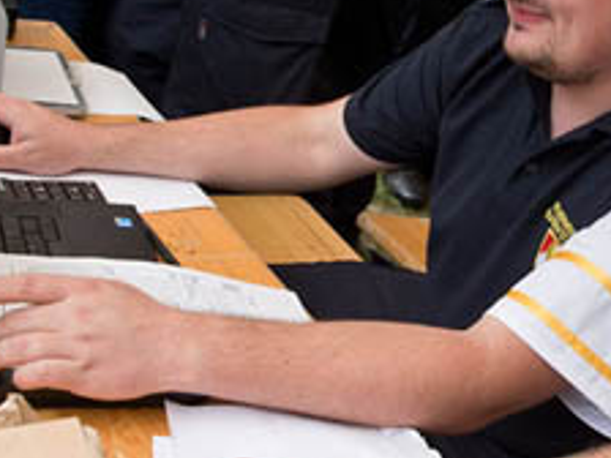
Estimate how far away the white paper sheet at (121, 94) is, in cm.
214.6
